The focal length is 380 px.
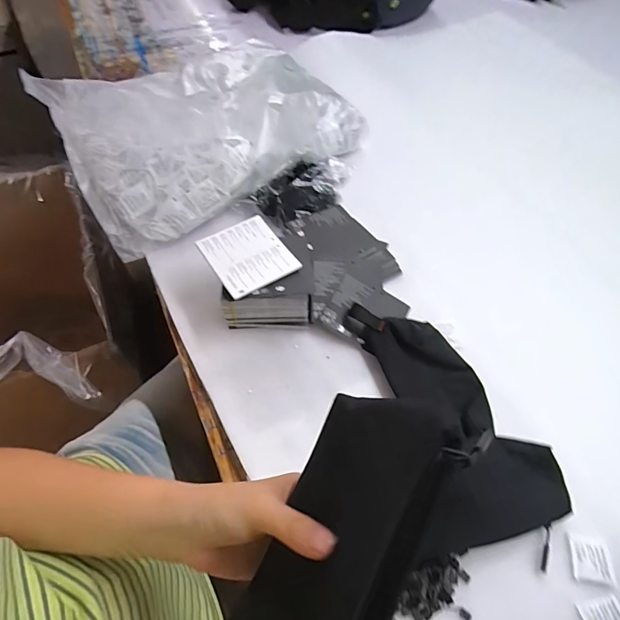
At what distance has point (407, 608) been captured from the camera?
341 mm

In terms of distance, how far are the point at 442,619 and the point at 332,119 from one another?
0.67 meters

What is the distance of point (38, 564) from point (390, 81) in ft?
4.33

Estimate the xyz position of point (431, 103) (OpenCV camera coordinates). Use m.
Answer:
(0.401, -0.681, 1.259)

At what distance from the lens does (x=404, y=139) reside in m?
1.35

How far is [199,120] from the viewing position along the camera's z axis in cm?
57.2

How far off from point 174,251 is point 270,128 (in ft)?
0.80

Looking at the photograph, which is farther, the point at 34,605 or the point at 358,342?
the point at 358,342

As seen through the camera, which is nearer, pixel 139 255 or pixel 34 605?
pixel 34 605

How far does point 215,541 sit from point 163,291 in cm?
35.5

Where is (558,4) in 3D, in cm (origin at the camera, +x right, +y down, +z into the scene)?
(77.6, -95.1, 119.2)

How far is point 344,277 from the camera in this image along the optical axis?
503 millimetres

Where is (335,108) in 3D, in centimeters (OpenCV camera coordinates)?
(4.3, -34.1, 65.0)

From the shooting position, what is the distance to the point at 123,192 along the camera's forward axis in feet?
1.75

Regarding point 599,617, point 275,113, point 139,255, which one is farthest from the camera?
point 275,113

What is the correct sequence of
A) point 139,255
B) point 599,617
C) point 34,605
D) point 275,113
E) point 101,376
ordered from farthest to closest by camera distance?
1. point 101,376
2. point 275,113
3. point 139,255
4. point 599,617
5. point 34,605

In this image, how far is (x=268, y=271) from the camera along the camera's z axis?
45.7 centimetres

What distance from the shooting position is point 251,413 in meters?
0.43

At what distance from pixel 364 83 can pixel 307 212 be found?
791 mm

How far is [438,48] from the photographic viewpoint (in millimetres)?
1129

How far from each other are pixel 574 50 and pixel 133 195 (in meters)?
1.41

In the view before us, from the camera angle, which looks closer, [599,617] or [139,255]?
[599,617]

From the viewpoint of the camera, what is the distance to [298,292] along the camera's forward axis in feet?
1.48
